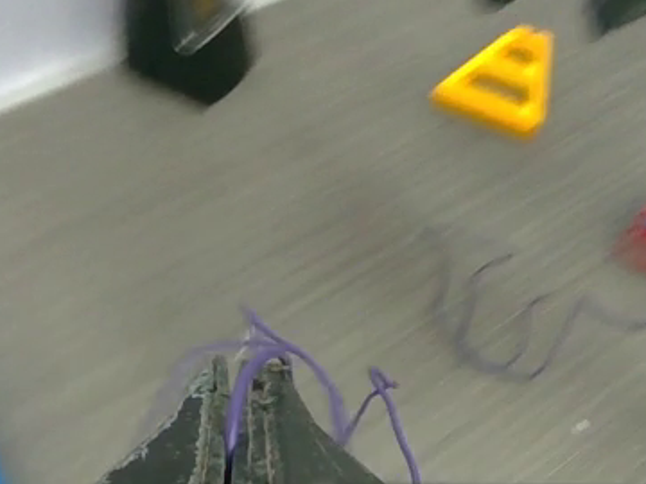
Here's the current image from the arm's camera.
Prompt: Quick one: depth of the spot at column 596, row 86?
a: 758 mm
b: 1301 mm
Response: a: 758 mm

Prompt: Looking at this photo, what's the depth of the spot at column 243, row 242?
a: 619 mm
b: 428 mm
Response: a: 619 mm

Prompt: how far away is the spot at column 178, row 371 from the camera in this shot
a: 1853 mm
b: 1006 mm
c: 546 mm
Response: c: 546 mm

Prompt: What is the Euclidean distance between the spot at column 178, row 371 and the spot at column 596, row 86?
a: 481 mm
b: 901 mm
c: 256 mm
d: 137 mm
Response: a: 481 mm

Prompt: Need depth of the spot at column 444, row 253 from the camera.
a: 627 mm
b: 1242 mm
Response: a: 627 mm

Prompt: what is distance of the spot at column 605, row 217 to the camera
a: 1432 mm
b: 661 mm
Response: b: 661 mm

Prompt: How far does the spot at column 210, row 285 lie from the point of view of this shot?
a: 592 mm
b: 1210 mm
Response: a: 592 mm

